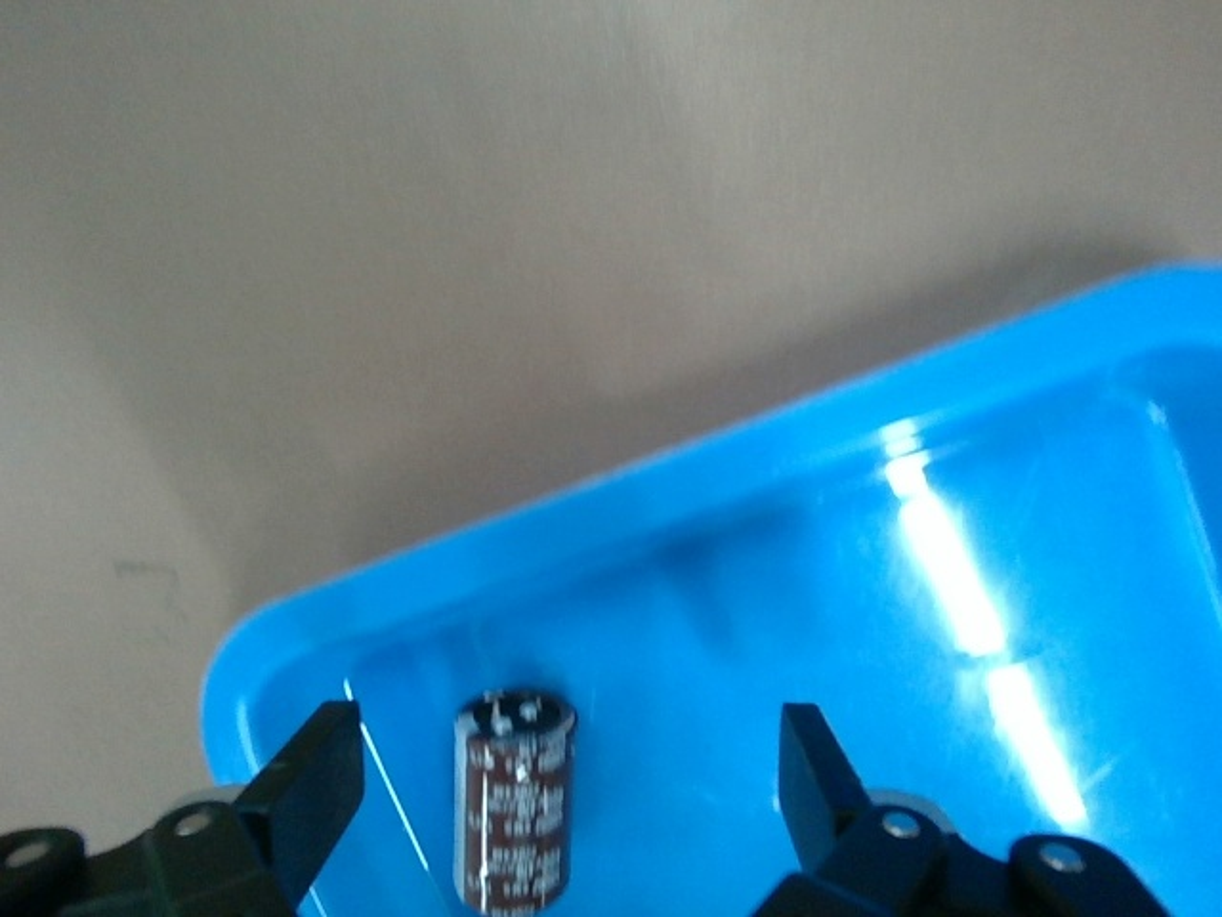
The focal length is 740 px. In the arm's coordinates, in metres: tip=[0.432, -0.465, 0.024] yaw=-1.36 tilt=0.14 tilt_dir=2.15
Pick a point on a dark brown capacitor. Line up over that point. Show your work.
Dark brown capacitor: at (512, 799)
Going straight down, the gripper lands at: (589, 695)
Gap right in the picture ≈ -0.016 m
Gap up in the picture ≈ -0.019 m
Picture right, in the arm's axes = (cos(yaw), sin(yaw)) = (cos(-1.36), sin(-1.36)) = (0.209, -0.978)
Picture up, in the arm's axes = (-sin(yaw), cos(yaw)) = (0.978, 0.209)
Move = gap right * picture right + gap up * picture up = -0.016 * (0.209, -0.978) + (-0.019) * (0.978, 0.209) = (-0.022, 0.012) m
Target = tip + move = (0.432, -0.465) + (-0.022, 0.012) = (0.410, -0.453) m
Distance to move = sqrt((-0.022)^2 + 0.012^2) = 0.025 m
Lined up to begin with (within 0.02 m)? 0.025 >= 0.02, so no
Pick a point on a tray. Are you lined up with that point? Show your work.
Tray: at (671, 501)
Going straight down, the gripper lands at: (589, 695)
Gap right in the picture ≈ 0.023 m
Gap up in the picture ≈ 0.056 m
Picture right, in the arm's axes = (cos(yaw), sin(yaw)) = (cos(-1.36), sin(-1.36)) = (0.209, -0.978)
Picture up, in the arm's axes = (-sin(yaw), cos(yaw)) = (0.978, 0.209)
Move = gap right * picture right + gap up * picture up = 0.023 * (0.209, -0.978) + 0.056 * (0.978, 0.209) = (0.060, -0.011) m
Target = tip + move = (0.432, -0.465) + (0.060, -0.011) = (0.492, -0.476) m
Distance to move = sqrt(0.060^2 + (-0.011)^2) = 0.061 m
Lined up (within 0.02 m)? 0.061 >= 0.02, so no
